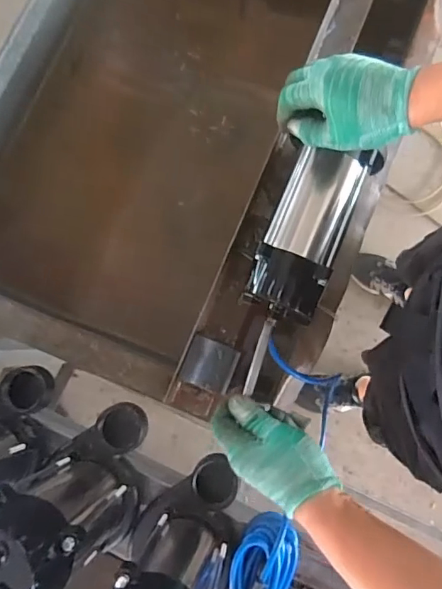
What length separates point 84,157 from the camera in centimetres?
78.6

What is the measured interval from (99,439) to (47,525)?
157 mm

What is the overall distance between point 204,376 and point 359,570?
0.885 ft

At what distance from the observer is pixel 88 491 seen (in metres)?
0.535

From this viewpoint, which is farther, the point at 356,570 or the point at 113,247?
the point at 113,247

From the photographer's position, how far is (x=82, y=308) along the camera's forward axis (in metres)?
0.796

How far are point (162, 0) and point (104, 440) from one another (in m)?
0.746

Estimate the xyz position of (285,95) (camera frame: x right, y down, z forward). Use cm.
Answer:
(6.7, -20.3, 45.2)

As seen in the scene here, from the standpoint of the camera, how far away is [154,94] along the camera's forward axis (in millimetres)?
831

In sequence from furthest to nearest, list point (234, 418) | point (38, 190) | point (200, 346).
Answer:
1. point (38, 190)
2. point (200, 346)
3. point (234, 418)

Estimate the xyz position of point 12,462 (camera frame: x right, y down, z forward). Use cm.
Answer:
(-22.8, 18.3, 56.0)

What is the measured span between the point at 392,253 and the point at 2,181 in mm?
1025

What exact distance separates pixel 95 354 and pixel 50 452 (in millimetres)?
124

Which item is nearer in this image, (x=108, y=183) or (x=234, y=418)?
(x=234, y=418)

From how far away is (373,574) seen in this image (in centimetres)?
37.8

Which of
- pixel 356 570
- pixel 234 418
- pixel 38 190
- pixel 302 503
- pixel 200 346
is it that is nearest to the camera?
pixel 356 570

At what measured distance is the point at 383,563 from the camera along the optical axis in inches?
15.05

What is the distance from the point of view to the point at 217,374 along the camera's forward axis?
1.908ft

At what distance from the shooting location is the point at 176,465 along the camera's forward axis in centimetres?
126.2

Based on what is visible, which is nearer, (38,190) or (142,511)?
(142,511)

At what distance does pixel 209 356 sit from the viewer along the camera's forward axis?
0.588 m

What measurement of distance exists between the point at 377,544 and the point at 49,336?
438 millimetres

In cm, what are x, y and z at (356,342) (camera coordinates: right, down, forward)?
(39.9, 13.1, 133.0)
